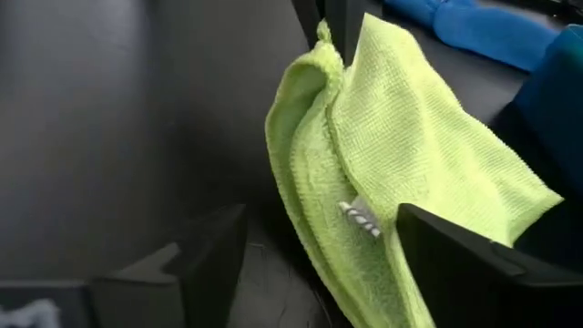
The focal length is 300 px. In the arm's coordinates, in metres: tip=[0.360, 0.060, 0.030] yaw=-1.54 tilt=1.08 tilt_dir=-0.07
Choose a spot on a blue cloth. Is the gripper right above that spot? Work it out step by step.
Blue cloth: at (547, 100)
Going straight down, the gripper lands at: (312, 233)
Error right in the image ≈ 0.200 m
Error up in the image ≈ 0.139 m
Image right, in the arm's axes = (cos(yaw), sin(yaw)) = (cos(-1.54), sin(-1.54)) = (0.031, -1.000)
Image up, in the arm's axes = (-sin(yaw), cos(yaw)) = (1.000, 0.031)
Move = error right × image right + error up × image up = 0.200 × (0.031, -1.000) + 0.139 × (1.000, 0.031) = (0.145, -0.196) m
Target = tip + move = (0.360, 0.060) + (0.145, -0.196) = (0.505, -0.136) m
Distance to move = √(0.145² + (-0.196)²) = 0.244 m
Lined up (within 0.02 m)? 0.244 ≥ 0.02, so no
